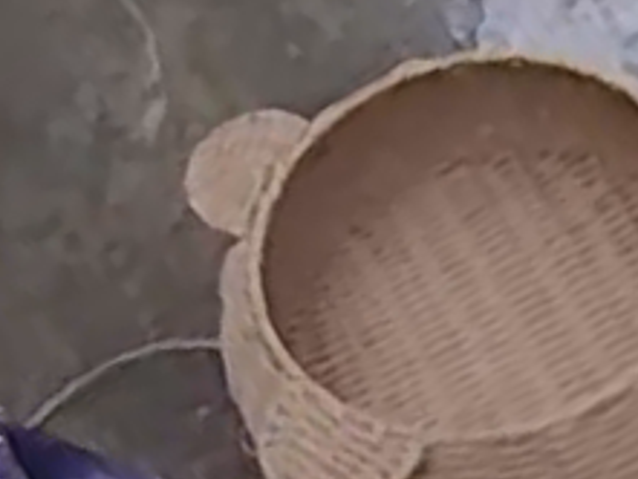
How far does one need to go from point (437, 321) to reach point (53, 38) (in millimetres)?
385

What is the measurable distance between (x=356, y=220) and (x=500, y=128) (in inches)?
4.29

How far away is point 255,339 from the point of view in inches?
37.10

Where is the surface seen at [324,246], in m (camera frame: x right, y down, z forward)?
(0.004, 0.004, 1.102)

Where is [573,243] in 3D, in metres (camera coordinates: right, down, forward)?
(0.156, 0.003, 1.062)

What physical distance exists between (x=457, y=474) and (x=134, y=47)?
473mm

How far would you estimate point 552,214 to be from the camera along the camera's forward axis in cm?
107.3

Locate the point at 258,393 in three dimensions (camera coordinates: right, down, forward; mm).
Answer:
(-32, 81, 914)

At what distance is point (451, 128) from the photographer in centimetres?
110.2

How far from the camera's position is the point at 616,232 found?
41.42 inches

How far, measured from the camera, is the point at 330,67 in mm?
1198

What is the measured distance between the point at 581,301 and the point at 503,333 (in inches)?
1.99

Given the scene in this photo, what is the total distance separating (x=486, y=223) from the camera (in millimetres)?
1084

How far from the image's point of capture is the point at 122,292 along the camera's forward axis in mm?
1110

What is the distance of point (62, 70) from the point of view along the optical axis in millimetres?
1210

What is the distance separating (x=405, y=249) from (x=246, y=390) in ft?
0.672

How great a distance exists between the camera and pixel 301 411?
0.901 meters
